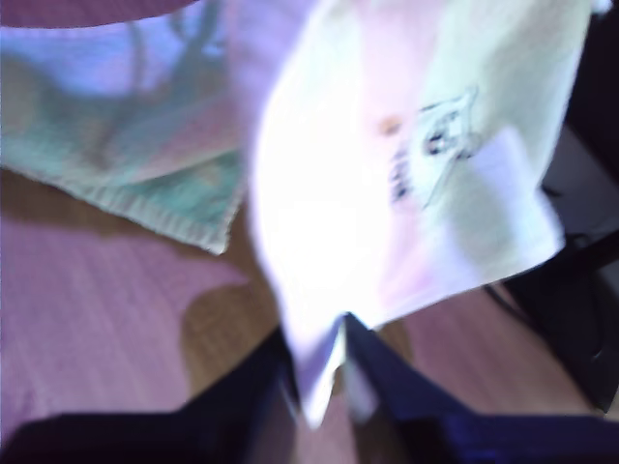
Question: In this picture, how far from the camera is pixel column 124, row 373, in centimetres?
Answer: 17.7

Question: How far away does pixel column 184, row 261 sit from the point where this was shot, in centimetres?
Answer: 22.0

Question: Looking at this photo, what's the depth of pixel column 148, row 440, in centimetres?
Answer: 5.3

Question: Please tell me the depth of pixel column 72, row 302 as seen from the camera. Answer in centimetres.
Answer: 18.1

Question: If I'm looking through this camera, how far away is pixel column 143, row 227, in centimetres?
Answer: 21.9

Question: Compare pixel column 555, row 187 with pixel column 448, row 400: which one is closer to the camera?
Answer: pixel column 448, row 400

Question: Compute the norm of the vector from pixel column 143, row 227 to pixel column 184, row 261. Answer in centimetres.
Answer: 2.6

